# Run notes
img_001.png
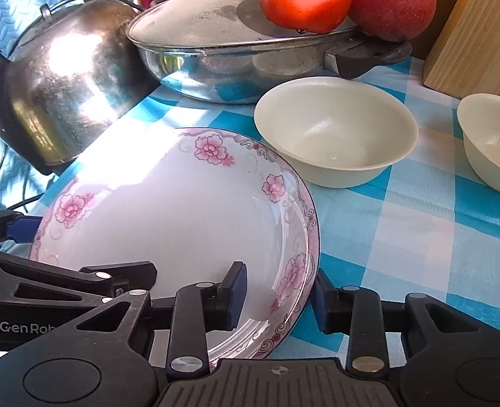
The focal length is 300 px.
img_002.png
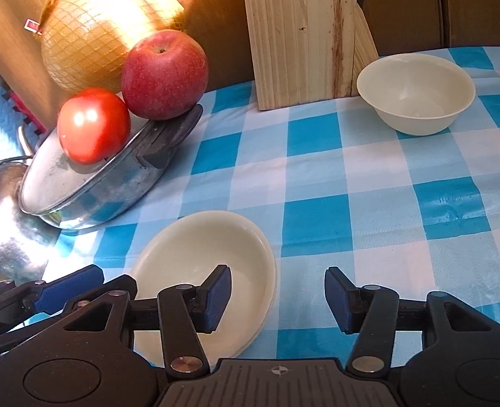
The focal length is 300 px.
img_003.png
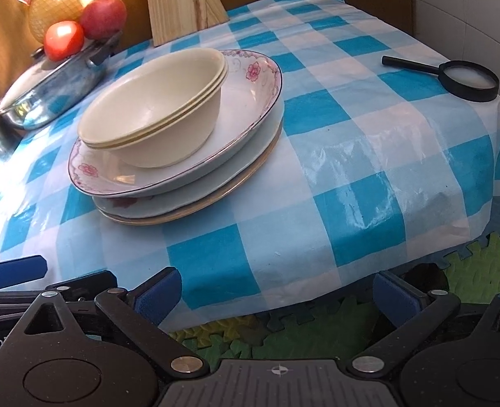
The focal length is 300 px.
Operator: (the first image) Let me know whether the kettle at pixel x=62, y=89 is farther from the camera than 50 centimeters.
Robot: No
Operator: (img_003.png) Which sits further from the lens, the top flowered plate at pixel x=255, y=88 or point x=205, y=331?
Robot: Point x=205, y=331 sits farther back.
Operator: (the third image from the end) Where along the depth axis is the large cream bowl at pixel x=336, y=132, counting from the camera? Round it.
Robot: The large cream bowl at pixel x=336, y=132 sits about 24 centimeters away.
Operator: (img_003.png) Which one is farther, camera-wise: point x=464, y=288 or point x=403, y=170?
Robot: point x=464, y=288
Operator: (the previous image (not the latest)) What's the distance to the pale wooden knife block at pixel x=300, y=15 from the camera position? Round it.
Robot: I'd estimate 26 centimeters.
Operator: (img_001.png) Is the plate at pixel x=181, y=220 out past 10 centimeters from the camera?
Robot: Yes
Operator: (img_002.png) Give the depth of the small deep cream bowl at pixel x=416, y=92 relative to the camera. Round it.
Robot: I'd say 27 centimeters.
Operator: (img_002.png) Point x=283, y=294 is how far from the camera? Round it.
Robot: Roughly 22 centimeters.
